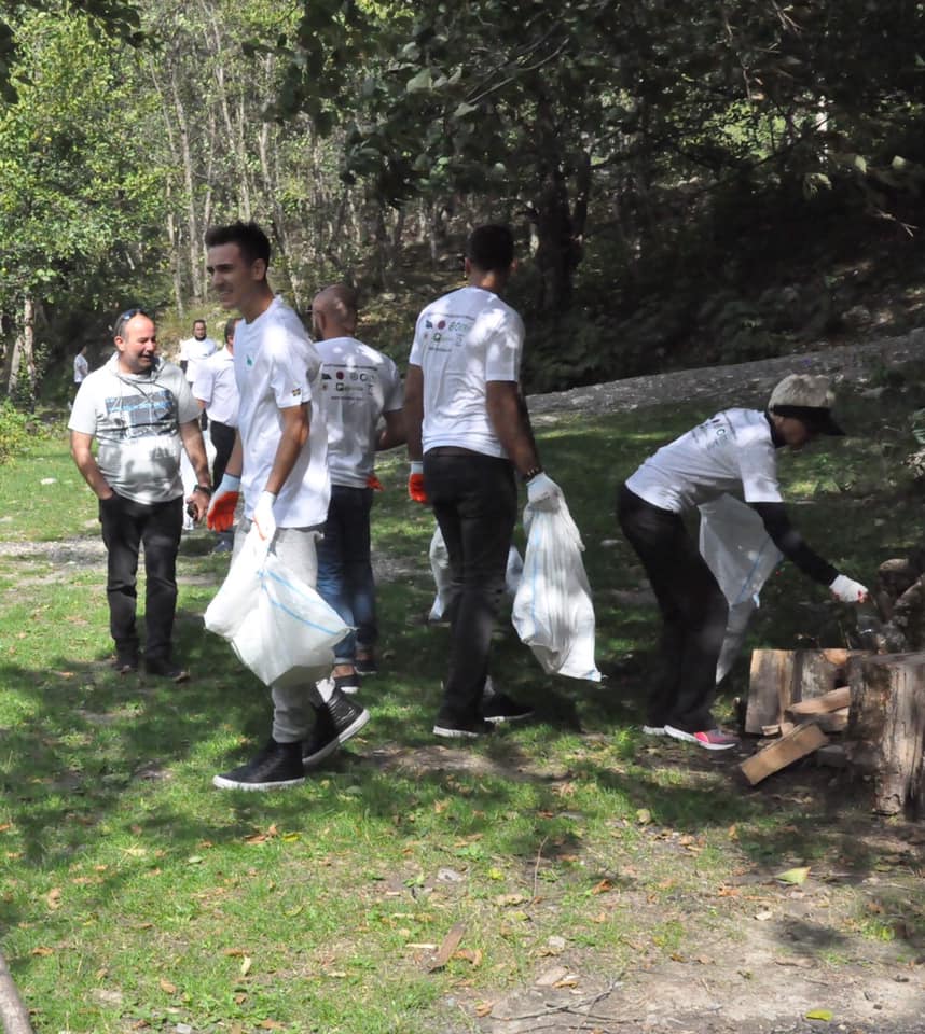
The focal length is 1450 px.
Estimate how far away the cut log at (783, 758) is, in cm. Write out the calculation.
Edges: (741, 777), (822, 730)
True span ≈ 37.7 cm
Span in pixels = √((822 - 741)² + (777 - 730)²) = 94 px
Distance from the camera = focal length × true span / span in pixels = 1450 × 37.7 / 94 = 581.5 cm
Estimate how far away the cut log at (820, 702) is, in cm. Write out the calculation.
Edges: (790, 712), (850, 692)
True span ≈ 26.4 cm
Span in pixels = √((850 - 790)² + (712 - 692)²) = 63 px
Distance from the camera = focal length × true span / span in pixels = 1450 × 26.4 / 63 = 607.6 cm
